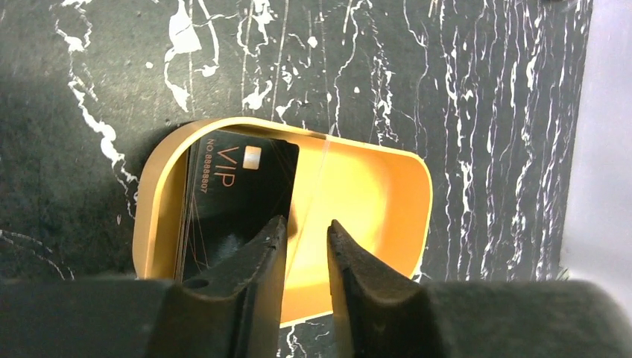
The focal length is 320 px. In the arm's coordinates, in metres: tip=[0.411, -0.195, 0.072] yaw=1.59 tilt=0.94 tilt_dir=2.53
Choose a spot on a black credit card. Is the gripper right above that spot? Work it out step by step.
Black credit card: at (242, 165)
Spot straight below the gripper: (272, 208)
Offset right in the picture ~ -0.017 m
Offset up in the picture ~ 0.024 m
Picture right, in the arm's axes = (cos(yaw), sin(yaw)) = (cos(1.59), sin(1.59)) = (-0.019, 1.000)
Picture up, in the arm's axes = (-sin(yaw), cos(yaw)) = (-1.000, -0.019)
Move = offset right * picture right + offset up * picture up = -0.017 * (-0.019, 1.000) + 0.024 * (-1.000, -0.019) = (-0.024, -0.017) m
Target = tip + move = (0.411, -0.195) + (-0.024, -0.017) = (0.387, -0.212) m
Length of the move = sqrt((-0.024)**2 + (-0.017)**2) = 0.029 m
Lined up (within 0.02 m)? 0.029 >= 0.02, so no
